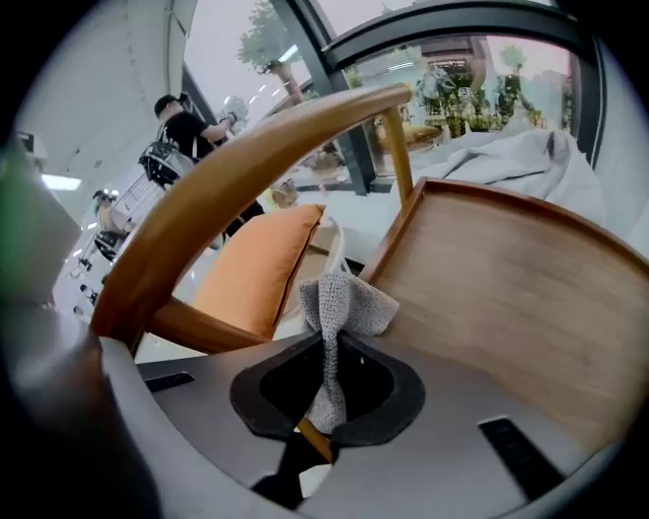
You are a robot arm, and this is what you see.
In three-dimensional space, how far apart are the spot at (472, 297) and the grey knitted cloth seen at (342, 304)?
~10.5 cm
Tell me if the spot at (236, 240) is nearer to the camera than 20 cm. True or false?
false
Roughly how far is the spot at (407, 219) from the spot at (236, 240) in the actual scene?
Close to 55.4 cm.
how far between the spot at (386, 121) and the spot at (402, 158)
About 4.5 cm.
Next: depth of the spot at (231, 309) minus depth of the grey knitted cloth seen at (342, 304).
Roughly 25.1 cm farther from the camera.
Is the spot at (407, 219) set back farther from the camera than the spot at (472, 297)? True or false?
true
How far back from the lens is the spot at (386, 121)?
Estimated at 11.9 cm.
